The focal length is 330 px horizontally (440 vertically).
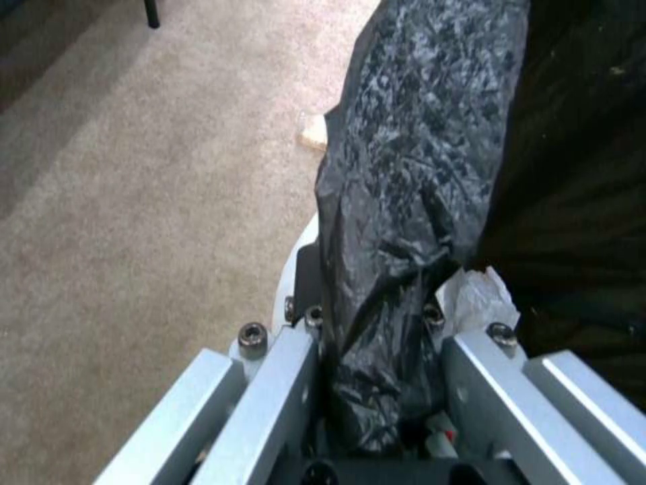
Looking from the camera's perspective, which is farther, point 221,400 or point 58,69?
point 58,69

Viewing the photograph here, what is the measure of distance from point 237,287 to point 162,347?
121 millimetres

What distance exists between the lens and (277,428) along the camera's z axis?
0.235 feet

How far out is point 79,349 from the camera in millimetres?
432

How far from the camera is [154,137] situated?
619 mm

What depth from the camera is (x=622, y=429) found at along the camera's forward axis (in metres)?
0.07

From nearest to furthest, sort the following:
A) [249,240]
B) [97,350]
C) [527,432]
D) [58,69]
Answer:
1. [527,432]
2. [97,350]
3. [249,240]
4. [58,69]

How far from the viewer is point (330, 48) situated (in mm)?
861

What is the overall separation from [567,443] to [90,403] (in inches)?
19.50

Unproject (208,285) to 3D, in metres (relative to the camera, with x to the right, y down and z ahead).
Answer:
(-0.174, 0.052, 0.507)

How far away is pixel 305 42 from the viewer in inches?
33.61

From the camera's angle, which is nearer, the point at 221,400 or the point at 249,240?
the point at 221,400

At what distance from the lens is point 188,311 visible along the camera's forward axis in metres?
0.48

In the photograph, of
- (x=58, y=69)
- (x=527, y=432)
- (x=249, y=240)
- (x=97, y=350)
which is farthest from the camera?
(x=58, y=69)

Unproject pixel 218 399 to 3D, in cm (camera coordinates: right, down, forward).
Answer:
(-2.6, 2.9, 8.1)

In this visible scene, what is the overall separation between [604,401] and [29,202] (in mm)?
688

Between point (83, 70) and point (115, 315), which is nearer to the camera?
point (115, 315)

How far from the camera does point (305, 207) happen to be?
609 millimetres

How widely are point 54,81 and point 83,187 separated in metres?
0.23

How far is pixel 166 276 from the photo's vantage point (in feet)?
1.64

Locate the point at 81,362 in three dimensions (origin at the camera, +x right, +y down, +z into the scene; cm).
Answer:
(-31.4, 11.9, 42.5)

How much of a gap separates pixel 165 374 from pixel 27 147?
40.7 centimetres

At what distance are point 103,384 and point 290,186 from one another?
370 millimetres
